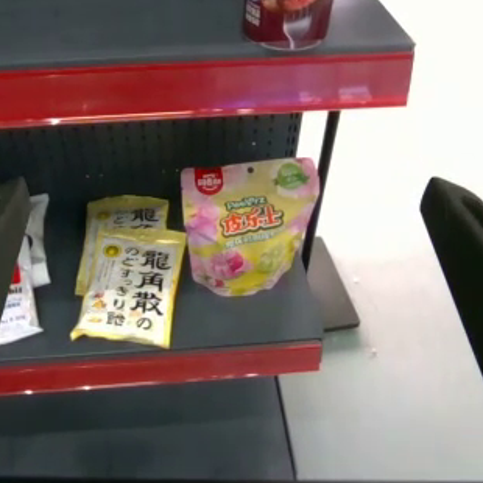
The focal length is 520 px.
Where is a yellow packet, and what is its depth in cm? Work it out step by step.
Location: (131, 268)
Endpoints: (91, 279), (176, 292)
Apparent size = sqrt((176 - 91)^2 + (292 - 279)^2) = 86 px
Physical size: about 12.3 cm
Distance from the camera = focal length * physical size / apparent size = 520 * 12.3 / 86 = 74.4 cm
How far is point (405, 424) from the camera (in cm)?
125.6
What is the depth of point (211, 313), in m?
0.74
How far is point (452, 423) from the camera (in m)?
1.26
